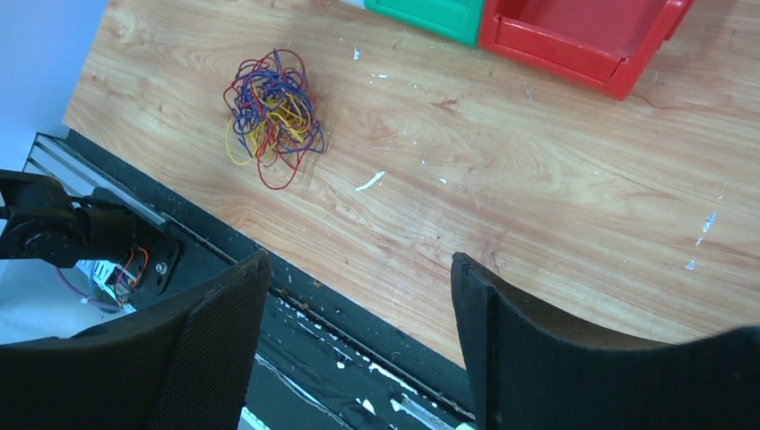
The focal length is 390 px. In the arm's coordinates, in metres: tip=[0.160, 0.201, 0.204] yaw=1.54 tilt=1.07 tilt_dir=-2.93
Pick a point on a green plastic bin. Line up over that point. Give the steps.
Green plastic bin: at (447, 17)
Going straight down, the gripper lands at: (462, 268)
Error right in the image ≈ 0.004 m
Error up in the image ≈ 0.206 m
Image right, in the arm's axes = (cos(yaw), sin(yaw)) = (cos(1.54), sin(1.54)) = (0.031, 1.000)
Image up, in the arm's axes = (-sin(yaw), cos(yaw)) = (-1.000, 0.031)
Move = error right × image right + error up × image up = 0.004 × (0.031, 1.000) + 0.206 × (-1.000, 0.031) = (-0.206, 0.010) m
New position = tip + move = (0.160, 0.201) + (-0.206, 0.010) = (-0.046, 0.211) m
Distance to move = √((-0.206)² + 0.010²) = 0.206 m
Lined up already (within 0.02 m)? 0.206 ≥ 0.02, so no
